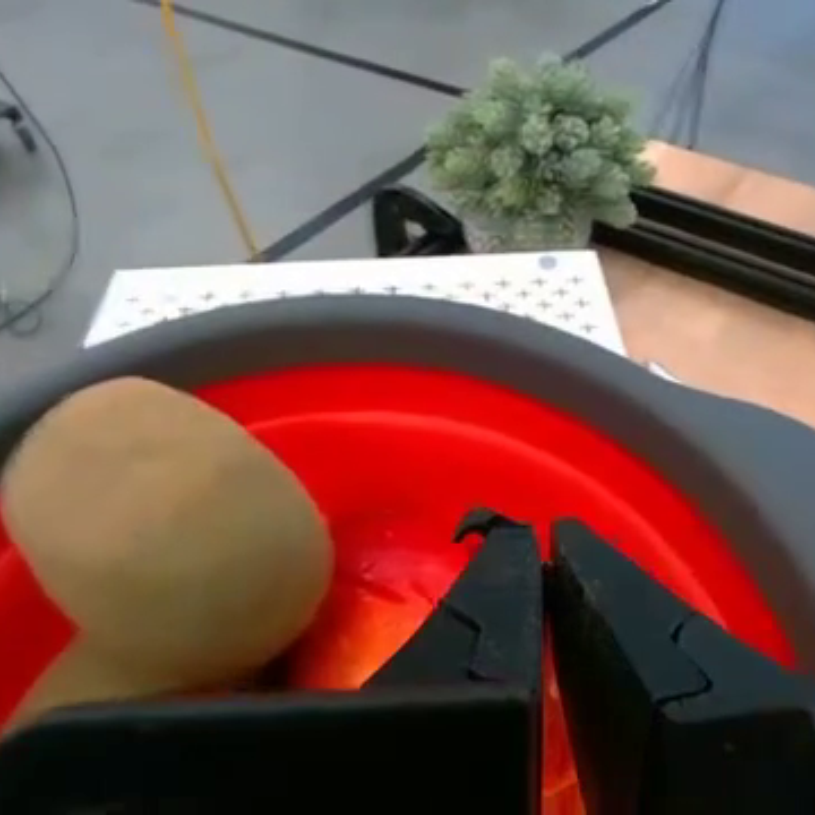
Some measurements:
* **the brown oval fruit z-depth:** 5 inches
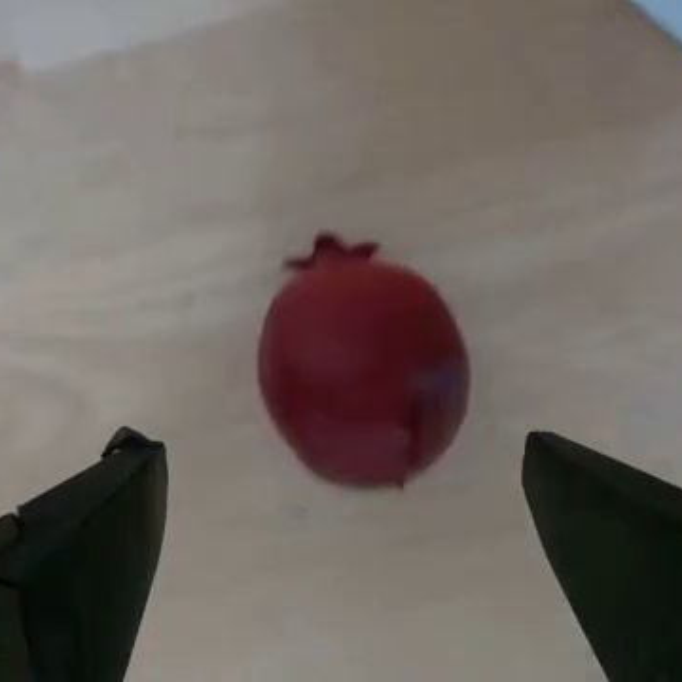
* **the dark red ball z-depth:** 5 inches
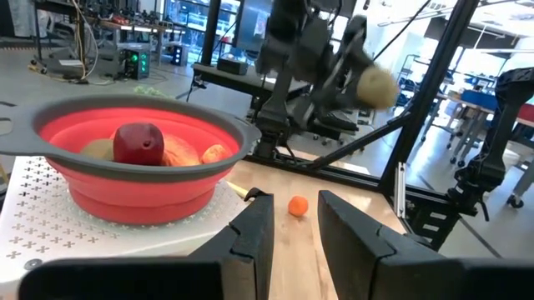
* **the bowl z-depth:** 8 inches
